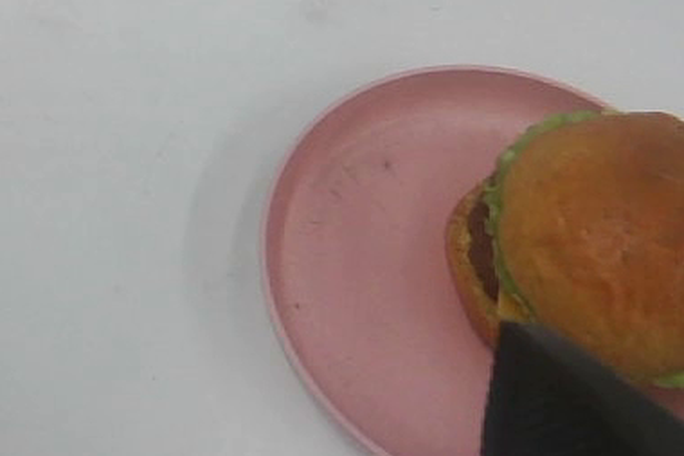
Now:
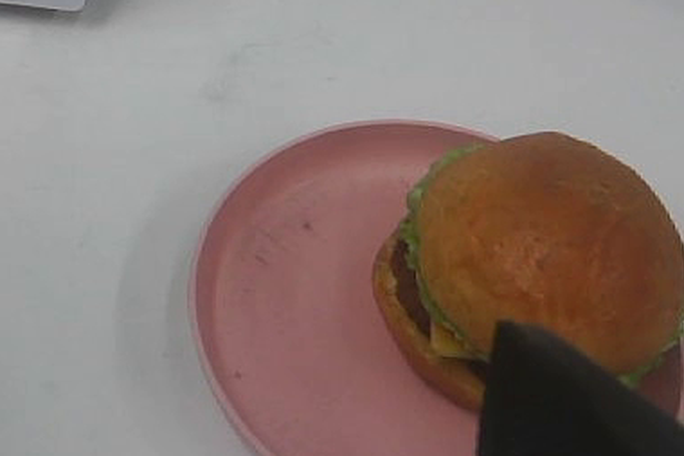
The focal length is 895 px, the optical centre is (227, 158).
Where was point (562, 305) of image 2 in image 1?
[640, 301]
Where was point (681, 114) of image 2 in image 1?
out of view
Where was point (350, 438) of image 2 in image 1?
[398, 384]
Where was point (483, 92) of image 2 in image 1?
[596, 45]
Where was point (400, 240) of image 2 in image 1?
[482, 201]
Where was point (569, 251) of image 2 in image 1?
[659, 248]
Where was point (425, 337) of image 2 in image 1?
[491, 301]
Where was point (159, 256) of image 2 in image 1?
[235, 174]
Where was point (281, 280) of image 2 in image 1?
[353, 216]
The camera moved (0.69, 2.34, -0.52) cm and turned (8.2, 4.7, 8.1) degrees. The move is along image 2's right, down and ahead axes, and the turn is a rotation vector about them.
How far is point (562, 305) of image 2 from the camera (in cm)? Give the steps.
Match in image 1: (640, 301)
Lens distortion: small
Without the rotation = (640, 301) rotated by (-8.2, -4.7, -8.1) degrees = (589, 373)
Parallax in y = 373 - 305 = 68 px
Pixels from centre = 373 - 158 = 215 px
Depth = (focal length × move down - pixels from centre × move ahead) / parallax = (895 × 2.34 - 215 × (-0.52)) / 68 = (2094.3 - (-111.8)) / 68 = 2206.1 / 68 = 32.4 cm
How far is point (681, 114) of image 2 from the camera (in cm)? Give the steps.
Match in image 1: out of view, so can't triangulate
Depth ≈ 51.2 cm
